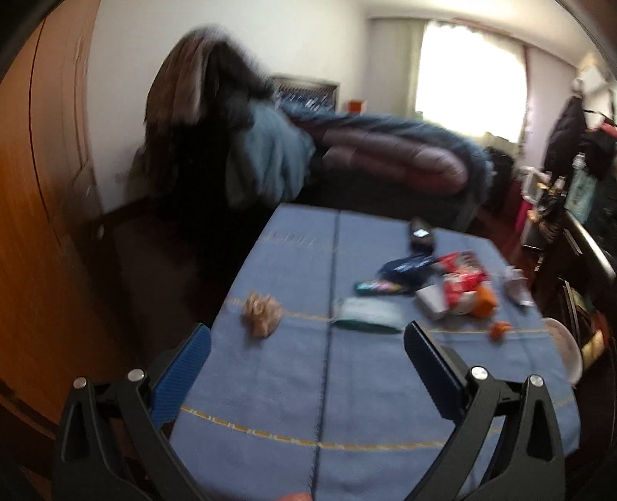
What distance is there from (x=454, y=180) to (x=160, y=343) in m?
1.238

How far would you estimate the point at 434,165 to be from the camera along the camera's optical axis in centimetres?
63.9

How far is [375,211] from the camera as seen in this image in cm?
84.9

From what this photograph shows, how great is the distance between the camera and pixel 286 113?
3.409 ft

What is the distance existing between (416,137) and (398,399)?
77.3cm

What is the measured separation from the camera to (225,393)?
0.206 meters

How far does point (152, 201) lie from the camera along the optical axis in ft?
5.483

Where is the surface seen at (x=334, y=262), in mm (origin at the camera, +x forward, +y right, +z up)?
(402, 42, -10)

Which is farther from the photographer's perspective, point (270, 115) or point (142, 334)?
point (142, 334)

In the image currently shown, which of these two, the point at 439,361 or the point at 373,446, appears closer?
the point at 439,361

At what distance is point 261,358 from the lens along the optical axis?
247 millimetres

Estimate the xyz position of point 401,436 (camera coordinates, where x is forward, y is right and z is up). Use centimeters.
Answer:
(17.4, 9.3, -18.3)

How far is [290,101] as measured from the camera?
193.1cm

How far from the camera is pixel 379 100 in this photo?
113.65 inches

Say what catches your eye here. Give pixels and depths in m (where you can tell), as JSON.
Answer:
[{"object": "crumpled brown paper ball", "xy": [261, 312], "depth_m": 0.266}, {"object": "orange box", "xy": [487, 303], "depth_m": 0.281}, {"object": "crumpled silver wrapper", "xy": [515, 287]}, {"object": "white bin", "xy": [567, 353]}, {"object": "blue cloth", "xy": [270, 385], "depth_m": 0.221}, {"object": "small orange scrap", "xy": [499, 330], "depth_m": 0.254}]

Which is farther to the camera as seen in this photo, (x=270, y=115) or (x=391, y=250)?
(x=270, y=115)

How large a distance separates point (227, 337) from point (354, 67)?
3734mm

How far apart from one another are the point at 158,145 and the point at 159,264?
0.676 m
